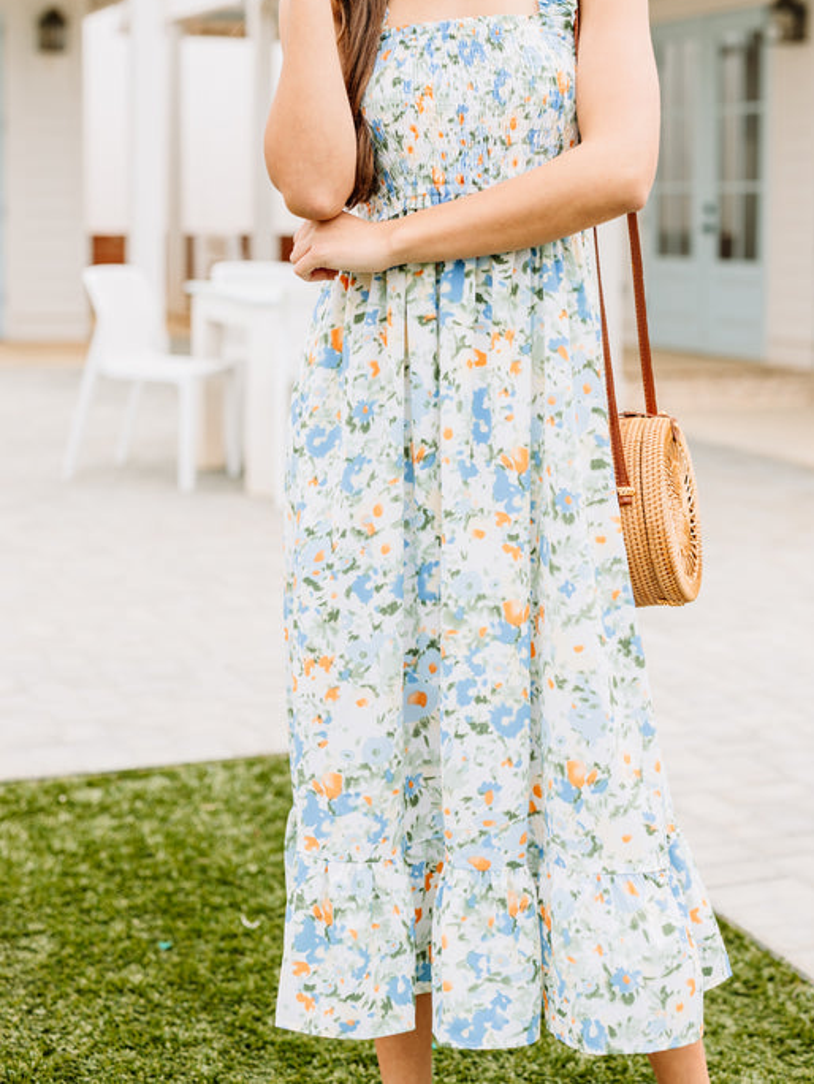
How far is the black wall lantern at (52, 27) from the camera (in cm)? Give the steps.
Endpoints: (52, 6), (52, 54)
True size: about 38.1 cm
Apparent size = 54 - 6 = 48 px
Focal length: about 1760 px
Distance from the camera = focal length * true size / apparent size = 1760 * 38.1 / 48 = 1397.0 cm
